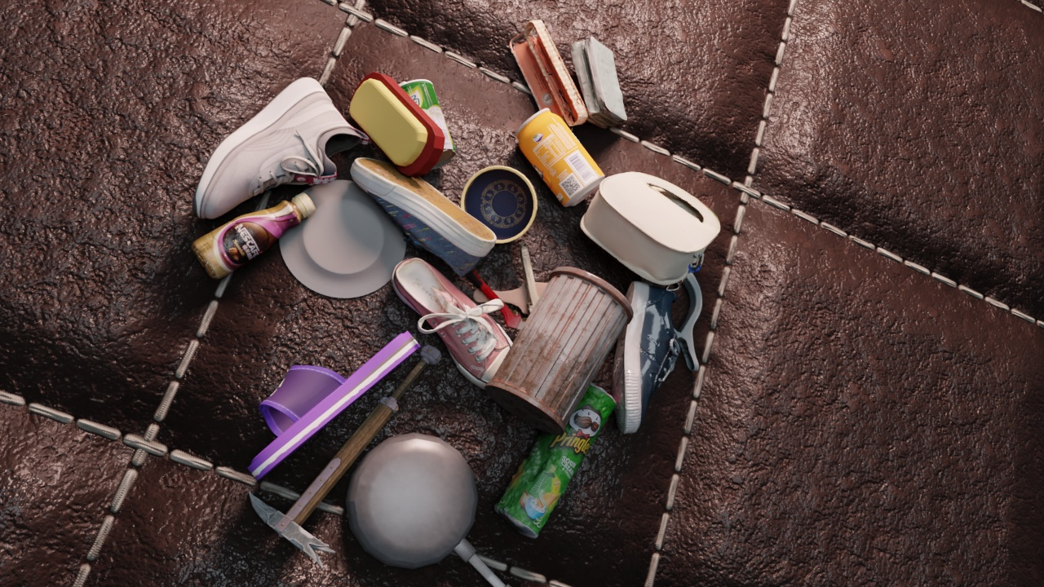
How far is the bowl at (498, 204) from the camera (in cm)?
111.7
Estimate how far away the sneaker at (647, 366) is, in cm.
110.1
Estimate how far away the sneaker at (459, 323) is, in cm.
104.6
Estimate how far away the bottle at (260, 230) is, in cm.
101.9
